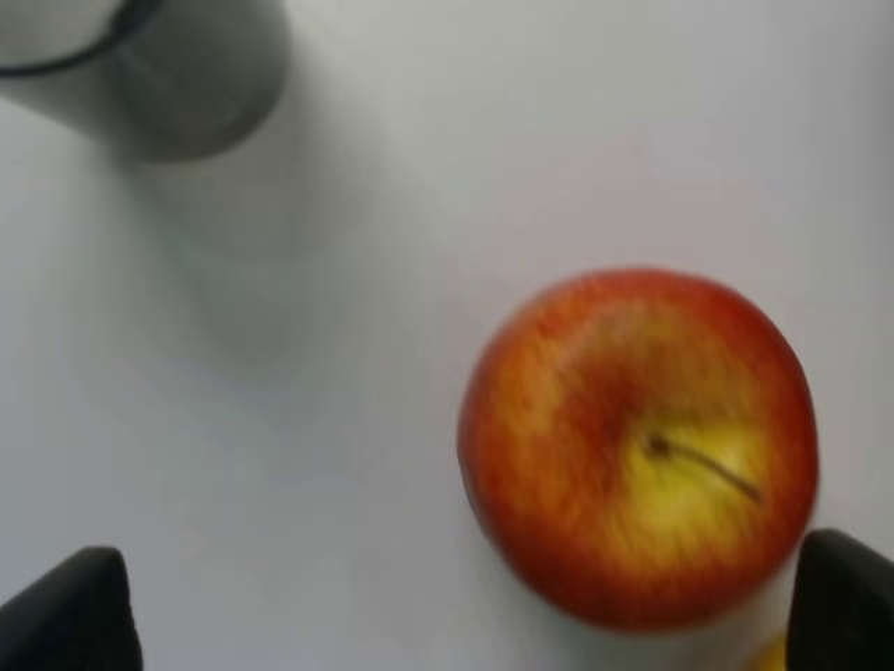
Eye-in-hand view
The real width of the apple located at (639,445) is roughly 7.1 cm.
